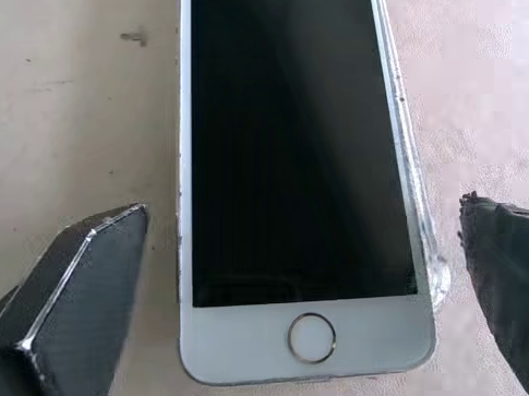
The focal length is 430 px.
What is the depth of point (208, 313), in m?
0.09
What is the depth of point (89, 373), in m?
0.07
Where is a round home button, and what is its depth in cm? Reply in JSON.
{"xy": [312, 333], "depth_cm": 9.2}
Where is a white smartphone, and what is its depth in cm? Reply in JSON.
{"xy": [304, 285], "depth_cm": 9.6}
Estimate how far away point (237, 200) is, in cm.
10.2
